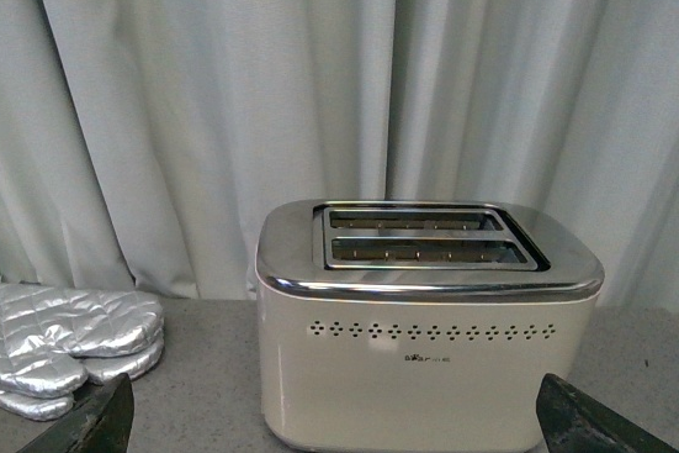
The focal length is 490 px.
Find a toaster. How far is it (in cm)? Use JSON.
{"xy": [426, 346], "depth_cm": 34.2}
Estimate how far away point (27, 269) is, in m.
0.640
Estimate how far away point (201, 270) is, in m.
0.634
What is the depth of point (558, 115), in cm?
51.5
